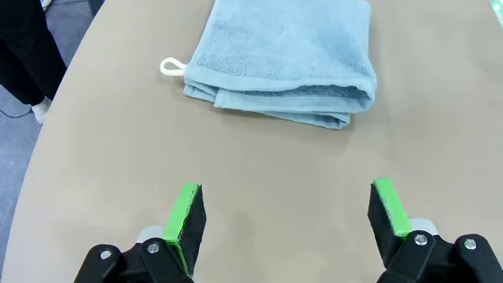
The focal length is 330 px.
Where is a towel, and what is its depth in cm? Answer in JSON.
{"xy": [281, 52], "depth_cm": 35.5}
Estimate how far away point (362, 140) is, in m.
0.310
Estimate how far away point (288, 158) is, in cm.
29.4
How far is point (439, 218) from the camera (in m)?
0.273
